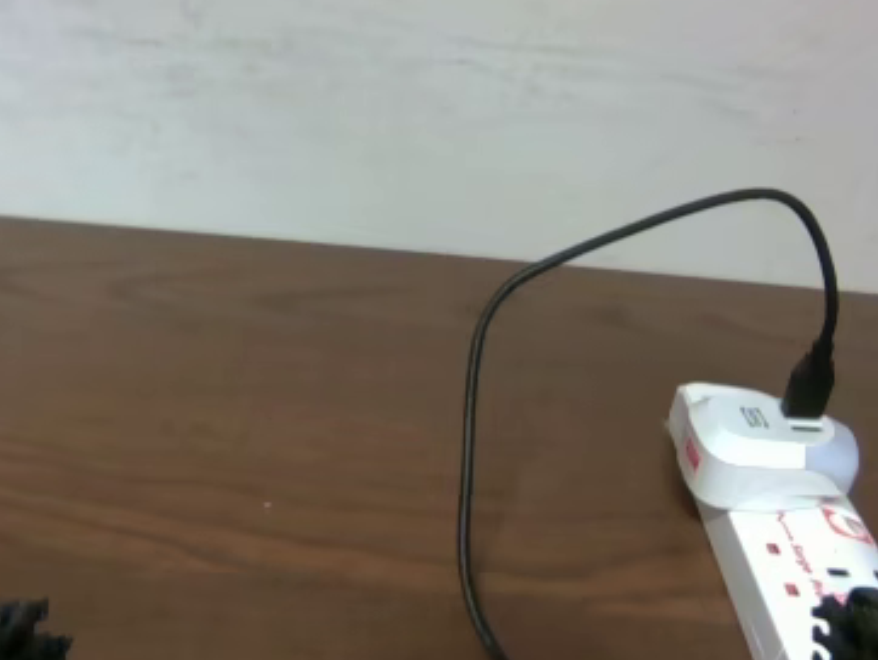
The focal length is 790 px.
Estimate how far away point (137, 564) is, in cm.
32.0
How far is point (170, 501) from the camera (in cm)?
35.4
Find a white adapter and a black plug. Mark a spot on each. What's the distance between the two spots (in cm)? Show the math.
White adapter: pixel (770, 464), depth ≈ 32.2 cm
Black plug: pixel (811, 377), depth ≈ 33.5 cm
Offset in the image plane ≈ 4.3 cm
Depth offset = 33.5 − 32.2 = 1.3 cm
Distance = √(offset in the image plane² + depth offset²) = √(4.3² + 1.3²) = 4.5 cm
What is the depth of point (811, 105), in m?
0.55
